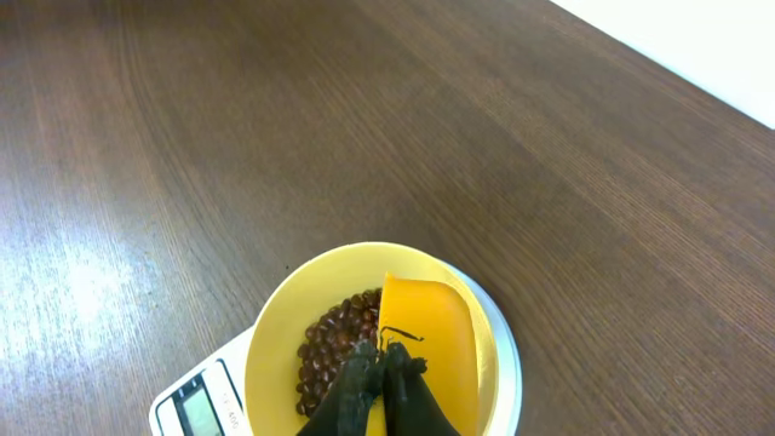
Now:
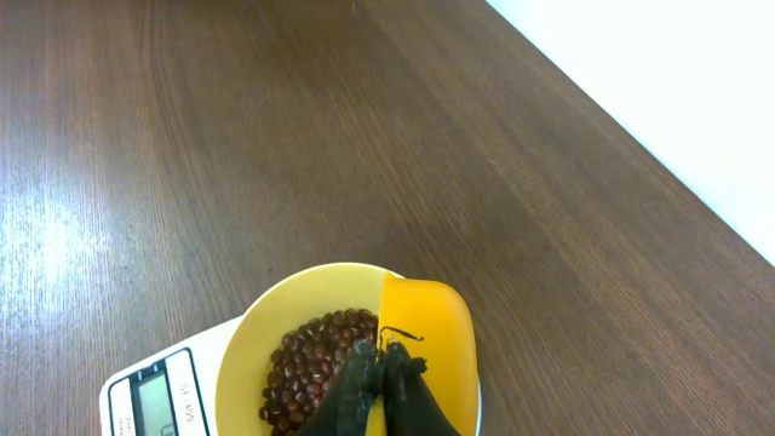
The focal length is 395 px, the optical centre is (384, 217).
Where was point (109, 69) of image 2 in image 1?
[96, 106]
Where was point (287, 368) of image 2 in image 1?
[315, 361]
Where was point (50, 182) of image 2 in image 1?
[65, 227]
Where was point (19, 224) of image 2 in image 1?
[46, 272]
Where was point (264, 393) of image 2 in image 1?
[298, 388]
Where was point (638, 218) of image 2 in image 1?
[656, 136]
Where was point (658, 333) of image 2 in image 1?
[697, 253]
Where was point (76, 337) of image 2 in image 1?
[119, 367]
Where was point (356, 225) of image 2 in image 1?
[362, 206]
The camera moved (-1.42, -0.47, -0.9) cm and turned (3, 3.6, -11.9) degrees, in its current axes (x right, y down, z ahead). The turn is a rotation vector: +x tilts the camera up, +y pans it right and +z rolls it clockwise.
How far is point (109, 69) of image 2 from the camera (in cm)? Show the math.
Same point in image 1: (96, 106)
Lens distortion: small
With the camera's turn undone = (96, 106) rotated by (-3, -3.6, 11.9) degrees = (90, 62)
Disparity in x = 90 − 109 = -19 px
Pixels from centre = 90 − 384 = -294 px
Depth = (focal length × move right − pixels from centre × move ahead) ÷ disparity = (395 × (-1.42) − (-294) × (-0.9)) ÷ (-19) = (-560.9 − 264.6) ÷ (-19) = -825.5 ÷ (-19) = 43.4 cm
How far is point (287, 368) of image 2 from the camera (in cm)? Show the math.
Same point in image 1: (315, 361)
Lens distortion: small
With the camera's turn undone = (315, 361) rotated by (-3, -3.6, 11.9) degrees = (256, 366)
Disparity in x = 256 − 287 = -31 px
Pixels from centre = 256 − 384 = -128 px
Depth = (focal length × move right − pixels from centre × move ahead) ÷ disparity = (395 × (-1.42) − (-128) × (-0.9)) ÷ (-31) = (-560.9 − 115.2) ÷ (-31) = -676.1 ÷ (-31) = 21.8 cm
